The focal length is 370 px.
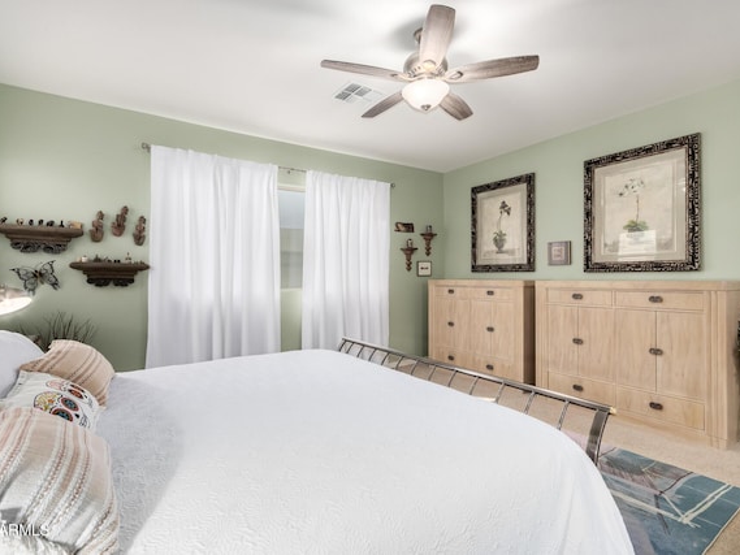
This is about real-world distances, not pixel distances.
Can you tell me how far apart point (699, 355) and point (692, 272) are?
2.45ft

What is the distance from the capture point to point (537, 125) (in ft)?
11.5

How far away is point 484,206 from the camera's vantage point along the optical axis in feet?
15.0

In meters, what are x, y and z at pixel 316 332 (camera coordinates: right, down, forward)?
(-0.57, 0.58, 4.02)

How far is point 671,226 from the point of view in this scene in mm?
3041

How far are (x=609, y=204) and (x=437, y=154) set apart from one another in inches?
72.4

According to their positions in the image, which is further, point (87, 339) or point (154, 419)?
point (87, 339)

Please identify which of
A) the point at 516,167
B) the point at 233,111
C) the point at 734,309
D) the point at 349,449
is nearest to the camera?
the point at 349,449

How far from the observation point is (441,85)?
2096 millimetres

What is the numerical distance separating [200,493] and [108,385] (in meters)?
1.10

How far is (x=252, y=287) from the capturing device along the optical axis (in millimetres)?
3614

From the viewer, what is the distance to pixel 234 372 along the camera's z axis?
206cm

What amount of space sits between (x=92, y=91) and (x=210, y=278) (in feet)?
5.42

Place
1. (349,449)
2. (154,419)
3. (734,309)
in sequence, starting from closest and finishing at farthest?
(349,449) → (154,419) → (734,309)

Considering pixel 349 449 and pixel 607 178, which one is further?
pixel 607 178

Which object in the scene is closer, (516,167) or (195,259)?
(195,259)

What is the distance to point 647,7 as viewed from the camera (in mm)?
1960

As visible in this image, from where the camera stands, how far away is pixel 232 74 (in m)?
2.62

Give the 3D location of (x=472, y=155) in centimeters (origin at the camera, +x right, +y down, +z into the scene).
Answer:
(121, -144, 438)

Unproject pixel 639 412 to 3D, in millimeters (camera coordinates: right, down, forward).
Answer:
(2063, 1035, 2850)

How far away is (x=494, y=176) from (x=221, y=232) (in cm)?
311

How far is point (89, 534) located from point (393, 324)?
157 inches

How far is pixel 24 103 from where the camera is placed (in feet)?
9.16
